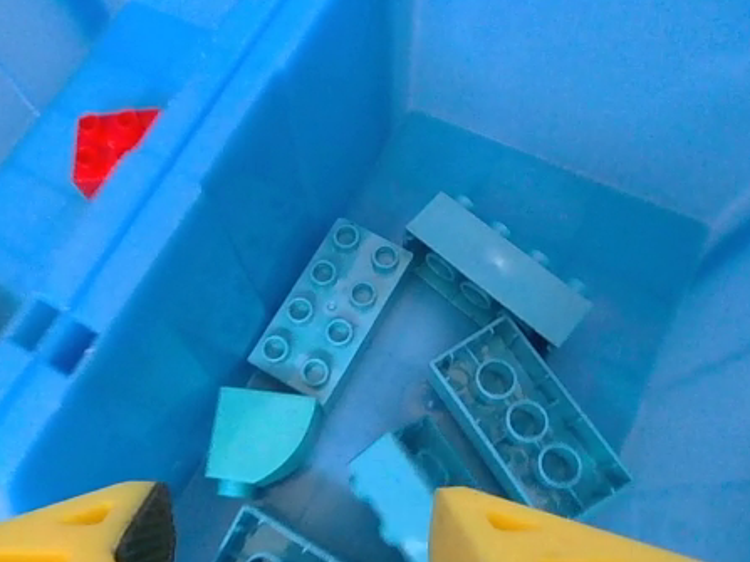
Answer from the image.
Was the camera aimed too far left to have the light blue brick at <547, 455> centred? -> yes
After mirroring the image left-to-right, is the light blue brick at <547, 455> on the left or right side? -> left
